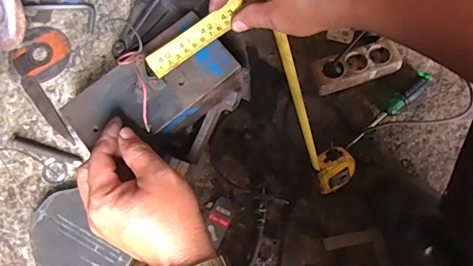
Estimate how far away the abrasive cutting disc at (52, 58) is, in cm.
49.1
